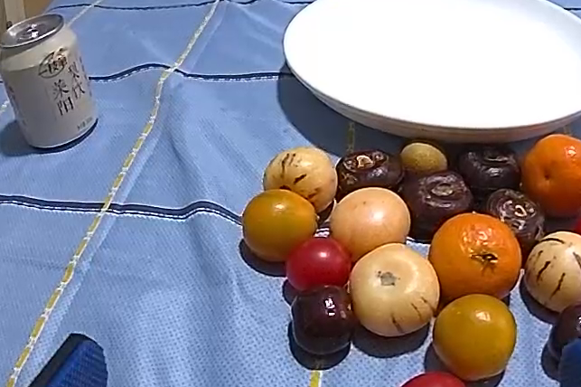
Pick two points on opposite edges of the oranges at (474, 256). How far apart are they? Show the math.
Real size ≈ 4.4 cm
Opposite edges: (429, 260), (521, 253)
Size in the image = √((521 - 429)² + (260 - 253)²) = 92 px
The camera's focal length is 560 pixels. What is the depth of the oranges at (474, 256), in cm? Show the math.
Distance from the camera = focal length · real size / size in the image = 560 · 4.4 / 92 = 26.8 cm
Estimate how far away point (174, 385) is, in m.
0.238
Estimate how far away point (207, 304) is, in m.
0.275
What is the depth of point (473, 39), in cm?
47.2
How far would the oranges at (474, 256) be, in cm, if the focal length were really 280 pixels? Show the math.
Distance from the camera = focal length · real size / size in the image = 280 · 4.4 / 92 = 13.4 cm
